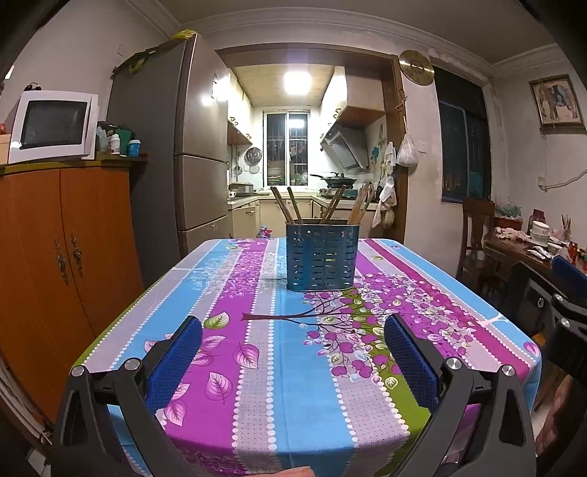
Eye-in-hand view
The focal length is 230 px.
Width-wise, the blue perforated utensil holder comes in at 0.14m.
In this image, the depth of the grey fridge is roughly 0.86m.
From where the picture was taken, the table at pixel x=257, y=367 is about 0.26m away.
